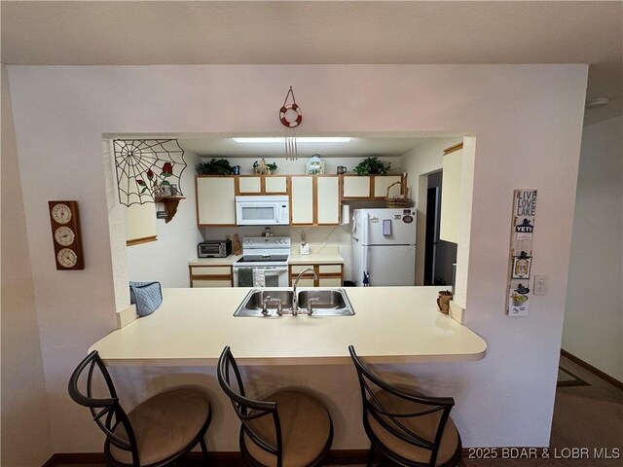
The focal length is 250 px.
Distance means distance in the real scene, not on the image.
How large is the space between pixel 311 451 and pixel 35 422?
159cm

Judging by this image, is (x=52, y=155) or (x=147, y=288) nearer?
(x=52, y=155)

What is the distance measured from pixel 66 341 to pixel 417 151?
3594 millimetres

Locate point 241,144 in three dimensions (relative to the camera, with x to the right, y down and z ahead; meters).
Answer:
(-0.83, -1.06, 2.95)

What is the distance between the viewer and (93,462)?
4.96ft

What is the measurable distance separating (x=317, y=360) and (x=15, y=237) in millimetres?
1656

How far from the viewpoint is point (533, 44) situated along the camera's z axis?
1.09m

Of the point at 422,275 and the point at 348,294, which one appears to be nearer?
the point at 348,294

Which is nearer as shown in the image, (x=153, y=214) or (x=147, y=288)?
(x=147, y=288)

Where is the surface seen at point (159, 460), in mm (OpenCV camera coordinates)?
(-635, 947, 1036)

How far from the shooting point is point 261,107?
4.28ft

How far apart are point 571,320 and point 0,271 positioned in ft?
14.3

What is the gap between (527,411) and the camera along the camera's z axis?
1.51m

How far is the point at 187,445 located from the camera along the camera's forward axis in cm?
111

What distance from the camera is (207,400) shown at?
133cm

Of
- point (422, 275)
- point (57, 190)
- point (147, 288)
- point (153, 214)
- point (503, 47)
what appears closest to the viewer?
point (503, 47)

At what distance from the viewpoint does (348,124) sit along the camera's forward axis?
1.30 meters

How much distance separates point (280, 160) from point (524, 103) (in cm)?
290

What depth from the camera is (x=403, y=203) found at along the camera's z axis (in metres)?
3.18

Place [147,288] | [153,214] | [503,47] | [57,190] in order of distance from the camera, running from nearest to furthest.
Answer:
[503,47] < [57,190] < [147,288] < [153,214]

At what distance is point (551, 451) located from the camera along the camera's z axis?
1569 mm

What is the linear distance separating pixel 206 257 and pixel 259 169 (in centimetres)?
143

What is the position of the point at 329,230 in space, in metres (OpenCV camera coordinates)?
(0.28, -0.05, 3.82)
